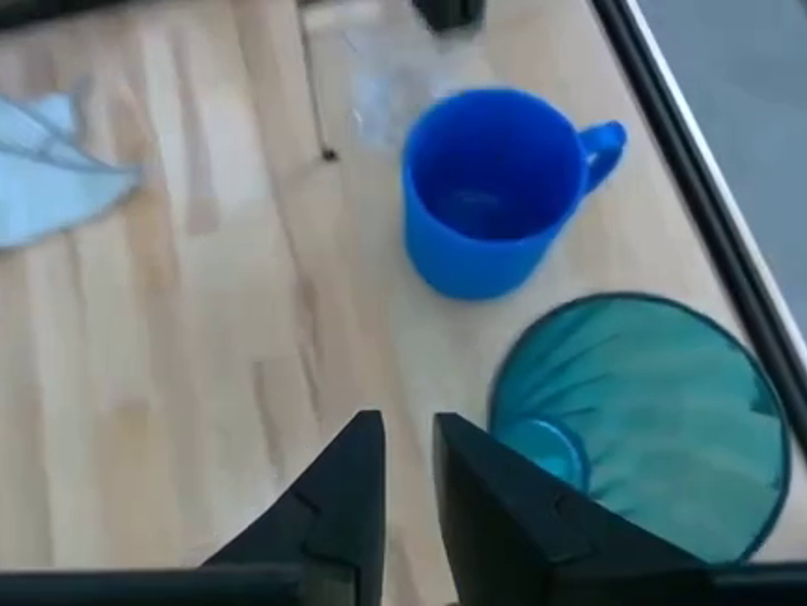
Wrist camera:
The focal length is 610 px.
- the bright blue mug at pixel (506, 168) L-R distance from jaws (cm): 6.6 right
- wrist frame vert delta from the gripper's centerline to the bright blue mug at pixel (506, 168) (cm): 2.5 up
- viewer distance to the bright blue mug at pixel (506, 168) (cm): 33.3
